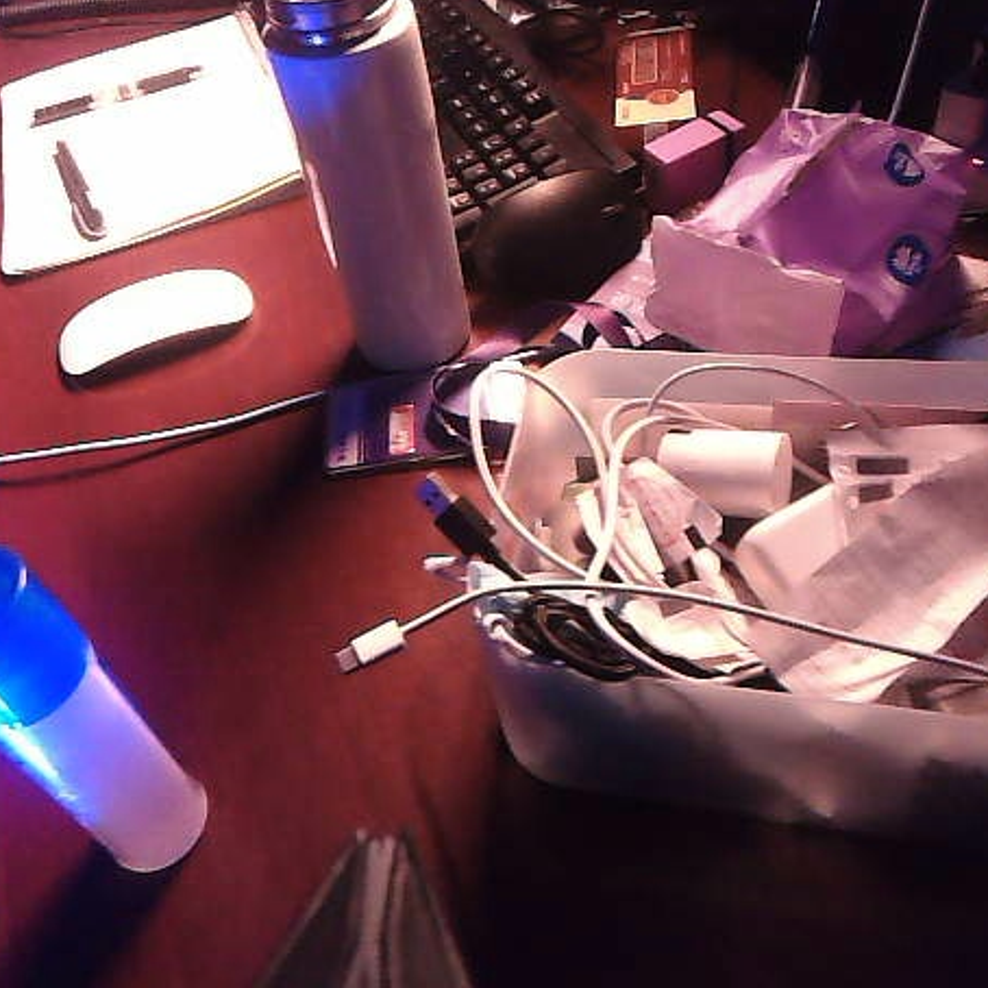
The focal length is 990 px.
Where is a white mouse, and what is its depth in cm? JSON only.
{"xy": [153, 320], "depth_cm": 58.1}
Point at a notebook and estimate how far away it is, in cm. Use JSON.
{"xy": [146, 140], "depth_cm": 73.9}
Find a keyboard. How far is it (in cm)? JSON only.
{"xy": [505, 107], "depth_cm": 64.0}
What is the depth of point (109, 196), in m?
0.69
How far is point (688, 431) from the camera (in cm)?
39.2
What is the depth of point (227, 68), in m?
0.80
